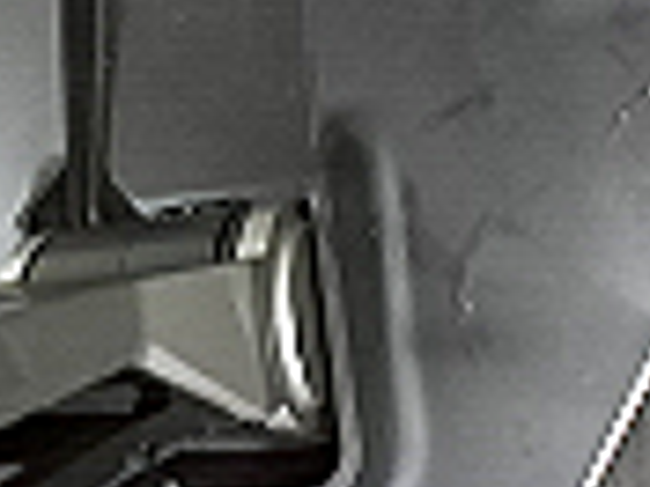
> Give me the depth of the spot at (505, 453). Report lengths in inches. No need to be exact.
roughly 14 inches
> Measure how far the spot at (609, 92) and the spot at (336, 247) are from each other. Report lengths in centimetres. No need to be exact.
roughly 18 centimetres
